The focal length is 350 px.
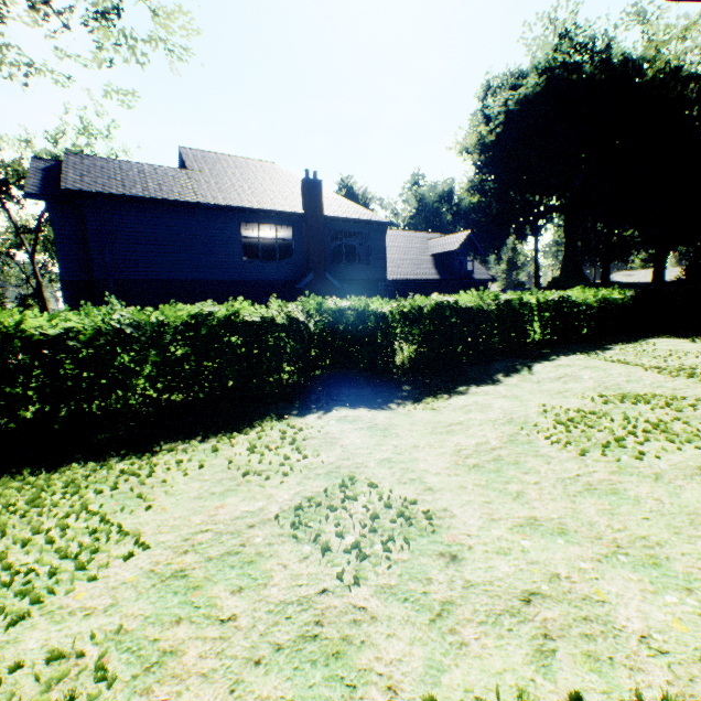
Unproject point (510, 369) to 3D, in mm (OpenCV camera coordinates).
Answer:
(5104, 599, 11218)

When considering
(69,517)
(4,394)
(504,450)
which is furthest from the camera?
(4,394)

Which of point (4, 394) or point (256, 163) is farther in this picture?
point (256, 163)

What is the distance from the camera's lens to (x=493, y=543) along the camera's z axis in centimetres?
334

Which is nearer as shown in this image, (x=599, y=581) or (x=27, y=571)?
(x=599, y=581)

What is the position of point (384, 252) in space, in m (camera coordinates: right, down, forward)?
(2.12, -6.15, 22.13)

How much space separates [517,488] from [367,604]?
9.10ft

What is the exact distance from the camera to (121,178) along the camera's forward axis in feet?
51.2

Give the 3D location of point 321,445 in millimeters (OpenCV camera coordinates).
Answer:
(-477, 1553, 5776)

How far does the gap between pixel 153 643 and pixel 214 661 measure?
0.51 meters

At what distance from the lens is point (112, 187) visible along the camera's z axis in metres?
14.8

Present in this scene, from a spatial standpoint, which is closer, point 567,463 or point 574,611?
point 574,611

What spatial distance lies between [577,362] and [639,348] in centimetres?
449

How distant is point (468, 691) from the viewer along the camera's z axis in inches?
82.0

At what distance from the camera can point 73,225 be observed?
1450cm

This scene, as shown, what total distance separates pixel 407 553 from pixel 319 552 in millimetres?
818

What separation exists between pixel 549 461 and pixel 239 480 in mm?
4572

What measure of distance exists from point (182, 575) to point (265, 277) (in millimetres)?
16548

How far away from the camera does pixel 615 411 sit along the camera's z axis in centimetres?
725

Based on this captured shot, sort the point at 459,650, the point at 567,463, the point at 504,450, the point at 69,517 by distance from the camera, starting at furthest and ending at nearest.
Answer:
the point at 504,450, the point at 567,463, the point at 69,517, the point at 459,650

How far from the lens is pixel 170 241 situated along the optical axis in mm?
15925

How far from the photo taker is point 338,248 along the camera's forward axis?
2793 cm

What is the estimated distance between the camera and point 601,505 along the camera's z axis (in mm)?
4146
